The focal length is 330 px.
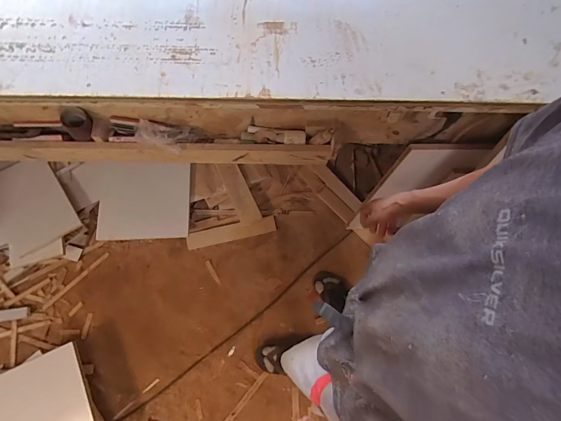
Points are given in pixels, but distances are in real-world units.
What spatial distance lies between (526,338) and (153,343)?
1.265 meters

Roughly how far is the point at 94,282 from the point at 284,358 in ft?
2.840

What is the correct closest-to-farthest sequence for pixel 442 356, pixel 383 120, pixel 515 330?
pixel 515 330, pixel 442 356, pixel 383 120

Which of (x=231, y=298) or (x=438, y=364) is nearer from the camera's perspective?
(x=438, y=364)

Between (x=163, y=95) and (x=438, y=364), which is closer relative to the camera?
(x=438, y=364)

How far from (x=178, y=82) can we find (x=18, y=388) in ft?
3.553

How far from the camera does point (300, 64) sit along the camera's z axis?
0.637m

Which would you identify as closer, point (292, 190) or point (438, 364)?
point (438, 364)

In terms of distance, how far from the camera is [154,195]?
4.154 feet

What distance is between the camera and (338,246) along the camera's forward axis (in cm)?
132.6

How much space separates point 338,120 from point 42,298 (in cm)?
124.6

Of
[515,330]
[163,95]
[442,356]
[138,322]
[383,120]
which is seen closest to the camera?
[515,330]

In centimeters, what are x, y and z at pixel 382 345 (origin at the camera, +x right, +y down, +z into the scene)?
(10.2, 13.5, 33.3)

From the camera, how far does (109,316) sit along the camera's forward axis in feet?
4.034

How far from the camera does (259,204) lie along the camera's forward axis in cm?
133.8

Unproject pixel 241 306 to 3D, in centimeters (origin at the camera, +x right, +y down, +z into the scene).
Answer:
(-15.0, 36.6, 126.5)

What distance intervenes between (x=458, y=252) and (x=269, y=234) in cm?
108.4

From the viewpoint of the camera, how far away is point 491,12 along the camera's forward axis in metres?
0.688

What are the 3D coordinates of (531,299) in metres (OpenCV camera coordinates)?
(0.143, 0.051, 0.189)

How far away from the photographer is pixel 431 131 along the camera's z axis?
2.749 feet

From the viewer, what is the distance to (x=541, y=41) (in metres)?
0.670

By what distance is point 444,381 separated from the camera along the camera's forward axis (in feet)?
0.746

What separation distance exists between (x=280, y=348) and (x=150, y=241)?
64.2 centimetres
